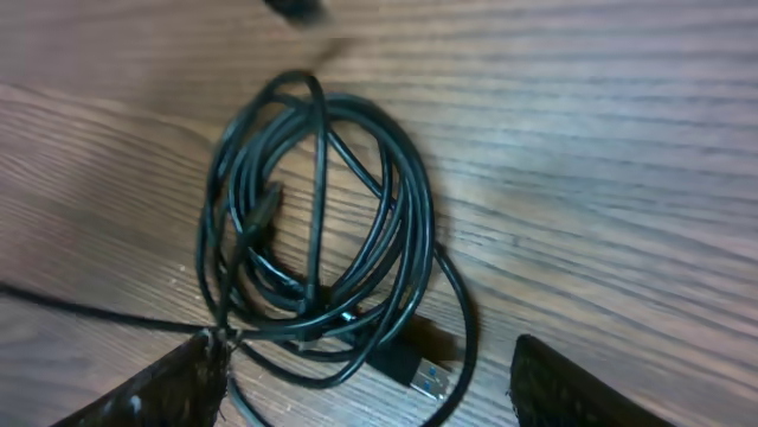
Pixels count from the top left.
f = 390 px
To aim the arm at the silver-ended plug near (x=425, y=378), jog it 2.2 cm right and 6.4 cm down.
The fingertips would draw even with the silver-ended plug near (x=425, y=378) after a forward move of 4.9 cm.
